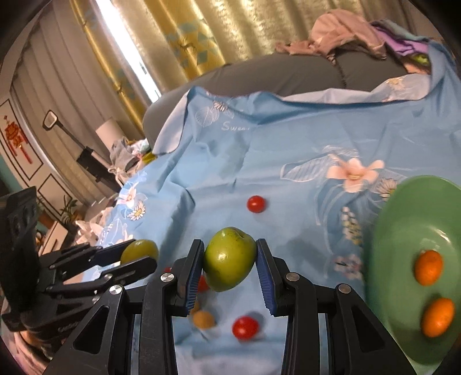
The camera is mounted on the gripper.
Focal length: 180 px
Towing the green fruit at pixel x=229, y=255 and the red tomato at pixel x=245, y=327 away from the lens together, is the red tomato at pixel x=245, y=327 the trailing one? No
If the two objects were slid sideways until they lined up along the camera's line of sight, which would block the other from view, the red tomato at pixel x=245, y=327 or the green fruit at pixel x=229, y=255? The green fruit
